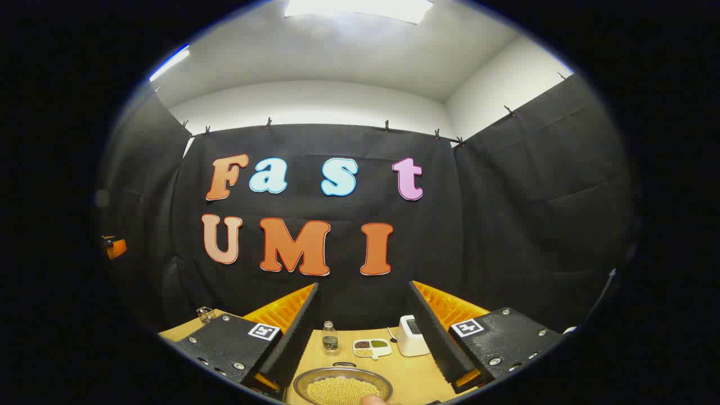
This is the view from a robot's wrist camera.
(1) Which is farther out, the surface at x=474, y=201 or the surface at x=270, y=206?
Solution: The surface at x=474, y=201
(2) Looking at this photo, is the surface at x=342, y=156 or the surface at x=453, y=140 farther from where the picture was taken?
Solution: The surface at x=453, y=140
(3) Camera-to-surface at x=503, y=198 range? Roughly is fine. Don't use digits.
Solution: Seventy-six centimetres
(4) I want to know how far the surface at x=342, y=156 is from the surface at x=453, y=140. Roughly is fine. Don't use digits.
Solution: Eighty-eight centimetres
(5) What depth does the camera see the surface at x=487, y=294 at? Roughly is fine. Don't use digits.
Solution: Sixty-seven centimetres
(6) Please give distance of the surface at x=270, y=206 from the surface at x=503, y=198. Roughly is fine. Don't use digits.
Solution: One hundred twenty-five centimetres
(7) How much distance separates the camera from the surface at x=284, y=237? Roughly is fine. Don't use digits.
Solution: Eighty-one centimetres
